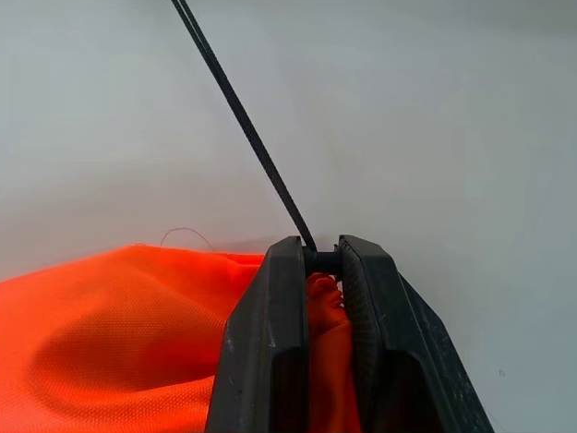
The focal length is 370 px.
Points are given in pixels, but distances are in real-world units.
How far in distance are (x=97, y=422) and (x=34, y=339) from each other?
2.3 cm

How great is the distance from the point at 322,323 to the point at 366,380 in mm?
19

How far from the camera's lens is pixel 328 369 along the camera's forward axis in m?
0.07

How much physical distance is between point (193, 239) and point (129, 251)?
0.055 feet

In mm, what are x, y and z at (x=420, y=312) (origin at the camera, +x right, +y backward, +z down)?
(25, -68, 18)

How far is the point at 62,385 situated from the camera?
0.07m

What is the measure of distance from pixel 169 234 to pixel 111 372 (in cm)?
3.8

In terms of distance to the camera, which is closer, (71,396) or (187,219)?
(71,396)

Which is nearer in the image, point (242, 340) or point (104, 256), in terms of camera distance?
point (242, 340)

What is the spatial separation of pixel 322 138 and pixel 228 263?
4.9cm

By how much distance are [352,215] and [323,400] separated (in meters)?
0.05

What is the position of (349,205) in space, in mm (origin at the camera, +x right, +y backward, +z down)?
(18, -110, -3)

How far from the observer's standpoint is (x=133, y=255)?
0.09 metres

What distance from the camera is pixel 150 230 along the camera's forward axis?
0.333ft

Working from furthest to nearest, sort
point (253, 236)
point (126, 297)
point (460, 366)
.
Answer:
point (253, 236) → point (126, 297) → point (460, 366)

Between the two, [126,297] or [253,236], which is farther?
[253,236]

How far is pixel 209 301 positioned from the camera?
90 millimetres

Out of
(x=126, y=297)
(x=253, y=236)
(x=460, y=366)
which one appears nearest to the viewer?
(x=460, y=366)

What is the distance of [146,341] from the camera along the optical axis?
79 mm

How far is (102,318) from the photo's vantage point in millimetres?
78

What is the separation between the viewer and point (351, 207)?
0.362ft

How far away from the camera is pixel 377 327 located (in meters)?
0.06

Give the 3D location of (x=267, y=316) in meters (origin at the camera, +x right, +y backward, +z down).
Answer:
(-0.004, -0.065, 0.018)
